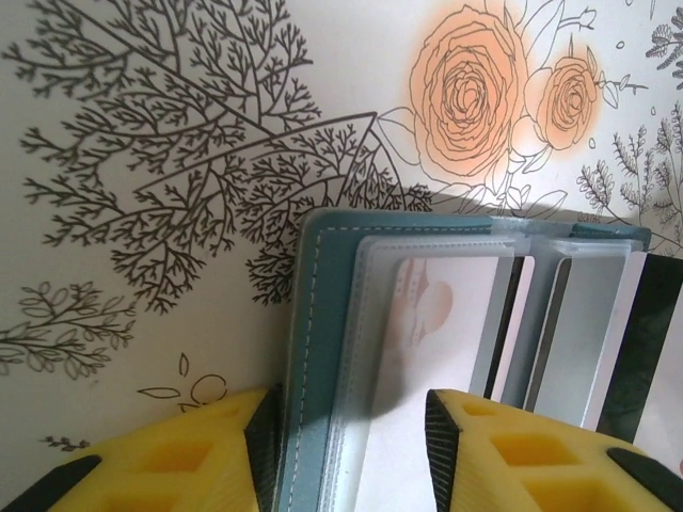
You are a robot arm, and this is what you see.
[request] What's the distance to point (574, 418) from the camera position (metres)?
[reply] About 0.159 m
[request] Estimate how far from the lens point (338, 426) is. Measure in metres.
[reply] About 0.089 m
[request] Report the point-to-point distance between point (399, 366) and point (562, 442). Measure in metres.
[reply] About 0.037 m
[request] Depth-wise, which is further back, point (587, 418) or point (540, 451)?
[reply] Point (587, 418)
[request] Assess if point (562, 442) is at a larger distance from the camera than point (399, 366).
[reply] Nope
[request] What's the as-the-crow-flies distance from point (587, 418) to point (338, 426) (metres)?
[reply] About 0.128 m
[request] Tell me the distance from the viewpoint to point (336, 291). Measure in metres.
[reply] About 0.081 m
